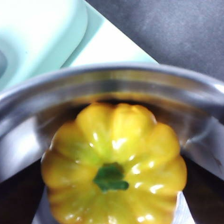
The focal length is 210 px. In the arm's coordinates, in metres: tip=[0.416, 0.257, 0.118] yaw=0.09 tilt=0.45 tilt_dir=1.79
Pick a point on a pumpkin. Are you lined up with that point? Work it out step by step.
Pumpkin: at (114, 165)
Going straight down, the gripper lands at: (113, 163)
Error right in the picture ~ 0.001 m
Error up in the picture ~ 0.001 m
Picture right, in the arm's axes = (cos(yaw), sin(yaw)) = (cos(0.09), sin(0.09)) = (0.996, 0.090)
Picture up, in the arm's axes = (-sin(yaw), cos(yaw)) = (-0.090, 0.996)
Move = error right * picture right + error up * picture up = 0.001 * (0.996, 0.090) + 0.001 * (-0.090, 0.996) = (0.001, 0.001) m
New position = tip + move = (0.416, 0.257) + (0.001, 0.001) = (0.417, 0.258) m
Distance to move = sqrt(0.001**2 + 0.001**2) = 0.001 m
Lined up (within 0.02 m)? 0.001 < 0.02, so yes
